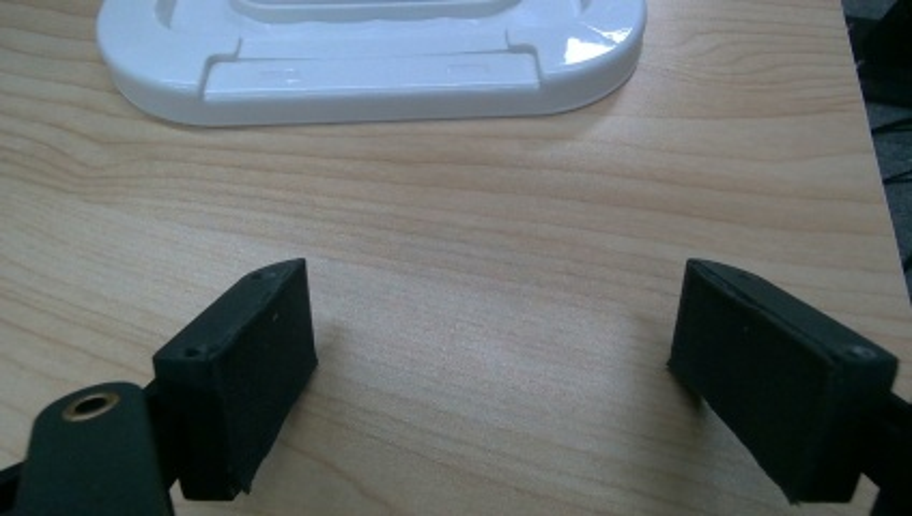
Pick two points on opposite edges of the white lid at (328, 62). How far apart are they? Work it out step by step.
Real span ≈ 15.2 cm
Opposite edges: (106, 62), (635, 62)
Apparent span = 635 - 106 = 529 px
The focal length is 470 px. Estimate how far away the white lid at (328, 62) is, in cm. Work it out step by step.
Distance from the camera = focal length * real span / apparent span = 470 * 15.2 / 529 = 13.5 cm
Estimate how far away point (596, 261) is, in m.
0.114
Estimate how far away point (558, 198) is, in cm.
12.2
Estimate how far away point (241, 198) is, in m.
0.123
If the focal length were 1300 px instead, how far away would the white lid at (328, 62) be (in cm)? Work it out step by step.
Distance from the camera = focal length * real span / apparent span = 1300 * 15.2 / 529 = 37.4 cm
